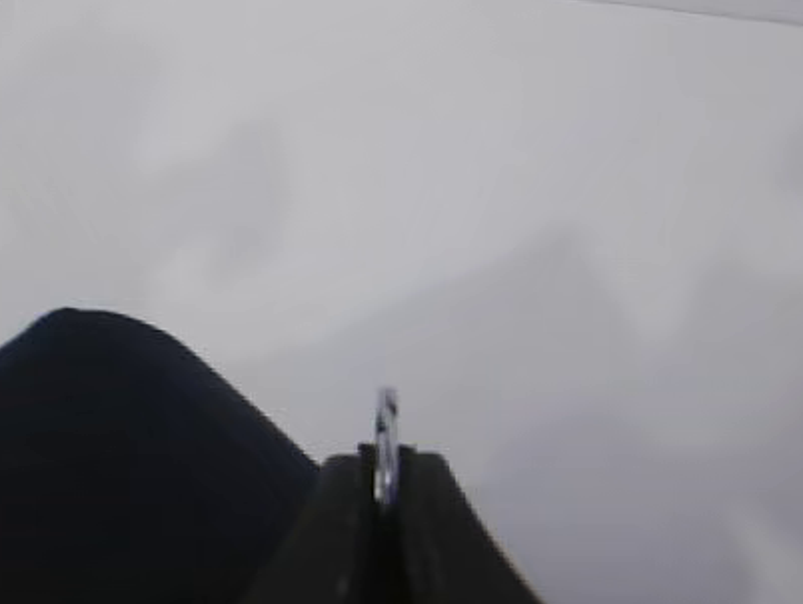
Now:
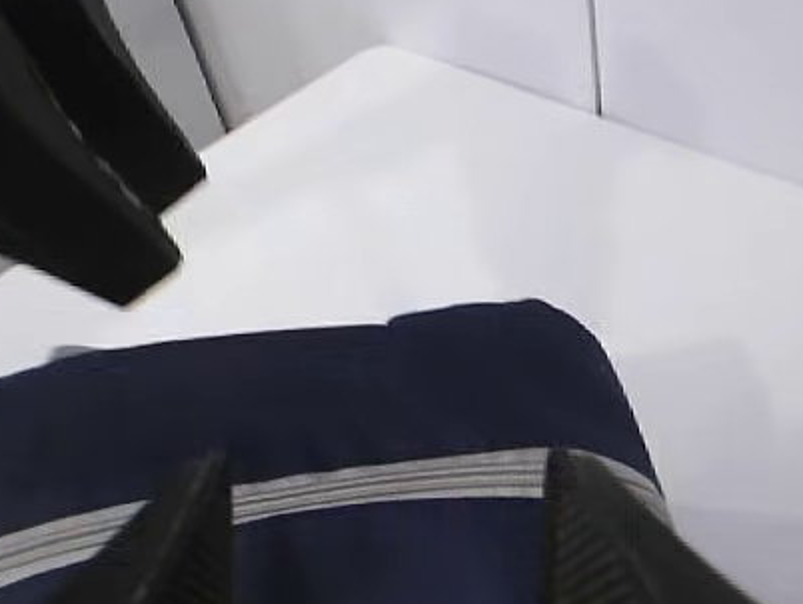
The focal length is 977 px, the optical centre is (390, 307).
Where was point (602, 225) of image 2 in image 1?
[338, 104]
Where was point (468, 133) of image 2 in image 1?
[172, 24]
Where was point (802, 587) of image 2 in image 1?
[631, 545]
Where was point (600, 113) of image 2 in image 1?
out of view
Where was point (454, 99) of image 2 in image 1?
out of view
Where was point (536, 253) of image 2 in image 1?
[262, 159]
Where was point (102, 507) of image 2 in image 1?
out of view
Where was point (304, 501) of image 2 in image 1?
out of view
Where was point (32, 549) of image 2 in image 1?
out of view
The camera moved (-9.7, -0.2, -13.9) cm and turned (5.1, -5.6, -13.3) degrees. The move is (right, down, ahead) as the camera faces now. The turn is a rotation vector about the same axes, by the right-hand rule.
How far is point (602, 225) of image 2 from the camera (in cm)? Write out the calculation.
Match in image 1: (338, 104)
Lens distortion: small
With the camera's turn undone = (338, 104) rotated by (-5.1, 5.6, 13.3) degrees = (470, 197)
Disparity in x = 470 - 602 = -132 px
Pixels from centre = 470 - 390 = 80 px
Depth = (focal length * move right - pixels from centre * move ahead) / disparity = (977 * (-9.7) - 80 * (-13.9)) / (-132) = (-9476.9 - (-1112)) / (-132) = -8364.9 / (-132) = 63.4 cm
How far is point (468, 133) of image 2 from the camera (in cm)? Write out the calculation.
Match in image 1: (172, 24)
Lens distortion: small
With the camera's turn undone = (172, 24) rotated by (-5.1, 5.6, 13.3) degrees = (332, 89)
Disparity in x = 332 - 468 = -136 px
Pixels from centre = 332 - 390 = -58 px
Depth = (focal length * move right - pixels from centre * move ahead) / disparity = (977 * (-9.7) - (-58) * (-13.9)) / (-136) = (-9476.9 - 806.2) / (-136) = -10283.1 / (-136) = 75.6 cm
